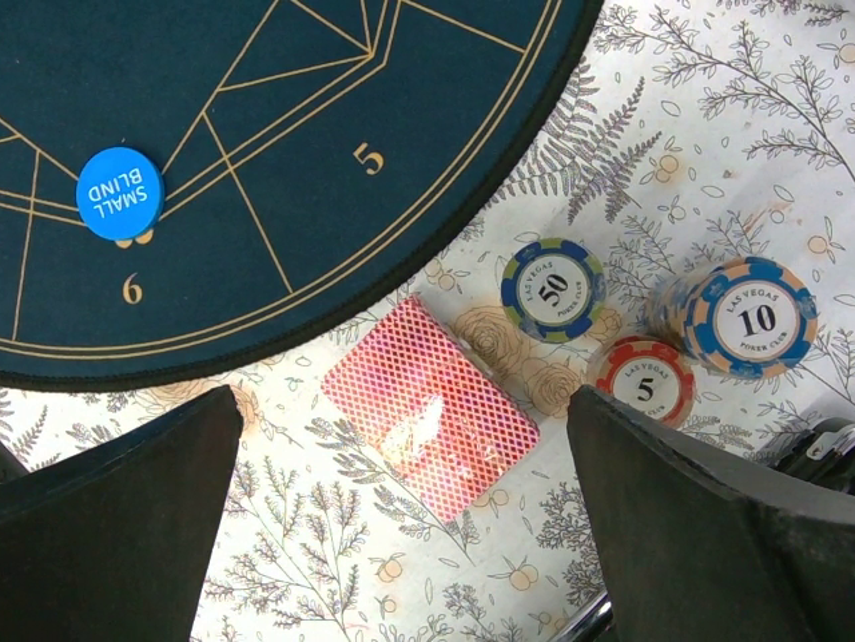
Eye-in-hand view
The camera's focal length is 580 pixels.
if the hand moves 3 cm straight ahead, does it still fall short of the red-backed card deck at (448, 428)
yep

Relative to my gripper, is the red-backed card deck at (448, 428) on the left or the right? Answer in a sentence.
In this image, the red-backed card deck at (448, 428) sits on the gripper's right.

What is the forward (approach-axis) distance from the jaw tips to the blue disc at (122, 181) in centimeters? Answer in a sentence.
Projected onto the approach axis, the distance from the fingertips to the blue disc at (122, 181) comes to 18 cm.

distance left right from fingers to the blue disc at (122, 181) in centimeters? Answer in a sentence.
The sideways correction needed to align the end effector with the blue disc at (122, 181) is 15 cm left.

